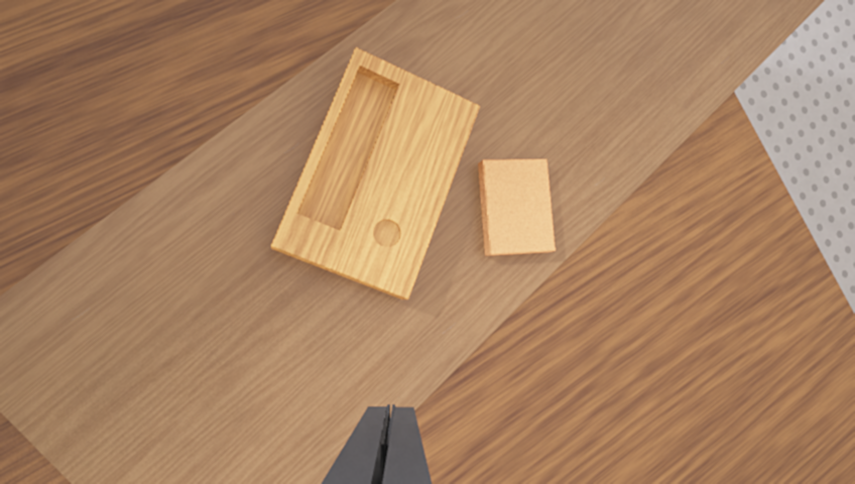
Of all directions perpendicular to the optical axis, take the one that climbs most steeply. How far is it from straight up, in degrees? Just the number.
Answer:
75
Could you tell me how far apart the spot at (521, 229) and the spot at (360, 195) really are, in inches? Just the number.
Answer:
4.4
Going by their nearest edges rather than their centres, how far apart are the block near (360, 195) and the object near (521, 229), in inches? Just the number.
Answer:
0.6
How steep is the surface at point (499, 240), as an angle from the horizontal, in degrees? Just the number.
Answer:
0
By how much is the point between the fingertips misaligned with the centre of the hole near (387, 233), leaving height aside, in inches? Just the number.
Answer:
3.2
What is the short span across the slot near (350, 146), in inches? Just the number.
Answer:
1.1
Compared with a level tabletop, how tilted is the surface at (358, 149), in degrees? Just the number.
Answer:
0
